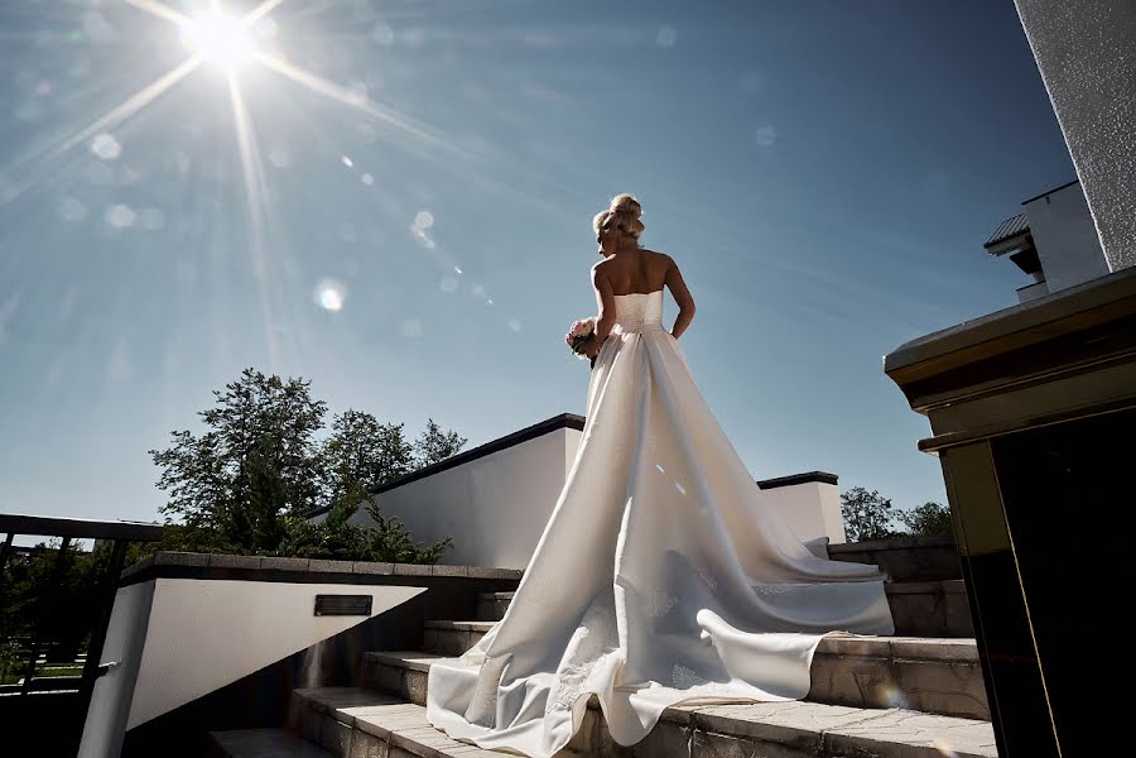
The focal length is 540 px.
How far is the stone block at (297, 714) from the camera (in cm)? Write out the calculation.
Edge pixels: (301, 690), (295, 732)
Real size: about 28.7 cm
Apparent size = sqrt((301 - 295)^2 + (732 - 690)^2) = 42 px
Depth = focal length * real size / apparent size = 540 * 28.7 / 42 = 369.0 cm
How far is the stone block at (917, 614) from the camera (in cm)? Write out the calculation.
Edge pixels: (891, 614), (945, 614)
Real size: about 22.1 cm
Apparent size = 945 - 891 = 54 px
Depth = focal length * real size / apparent size = 540 * 22.1 / 54 = 221.0 cm
